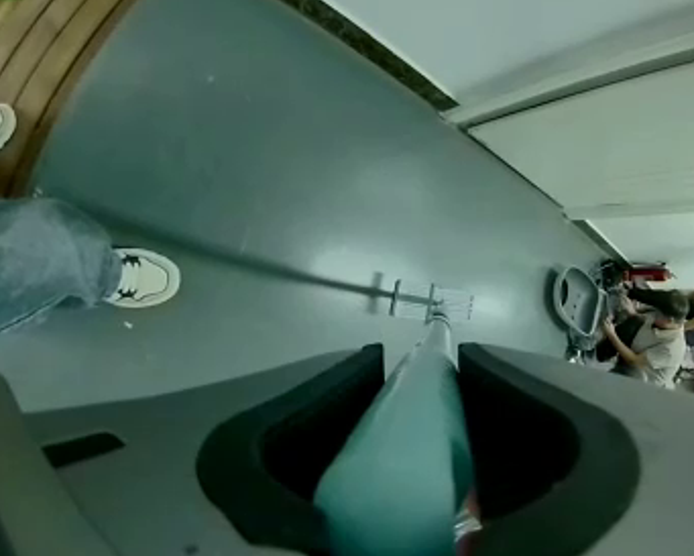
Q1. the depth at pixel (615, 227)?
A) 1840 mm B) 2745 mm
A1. A

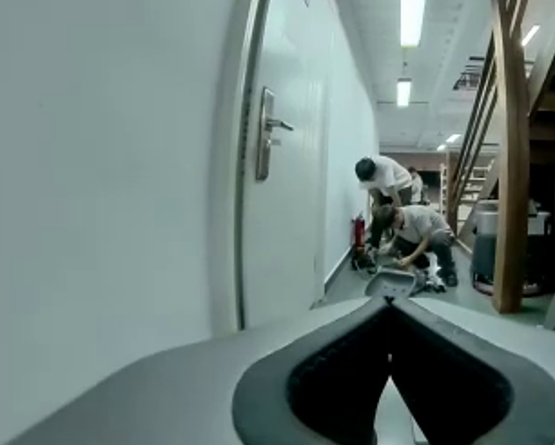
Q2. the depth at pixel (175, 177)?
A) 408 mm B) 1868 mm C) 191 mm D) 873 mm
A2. D

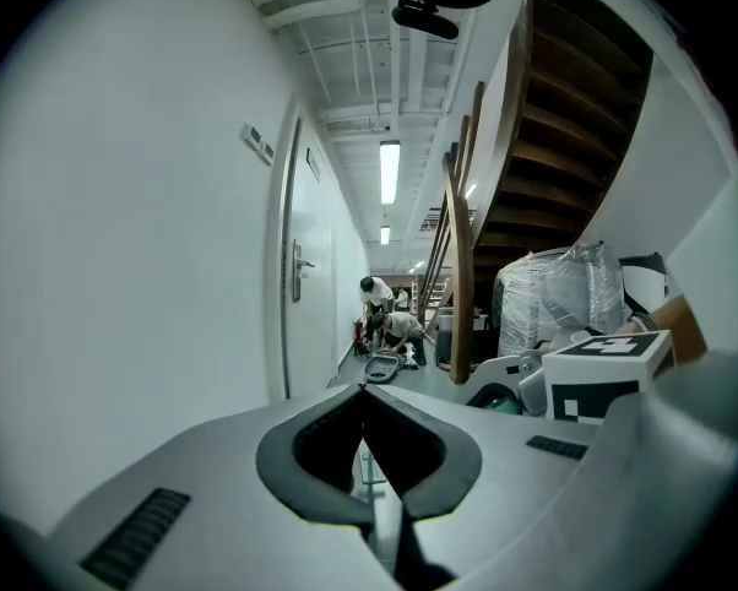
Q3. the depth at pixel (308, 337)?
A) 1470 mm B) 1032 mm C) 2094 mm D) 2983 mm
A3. A

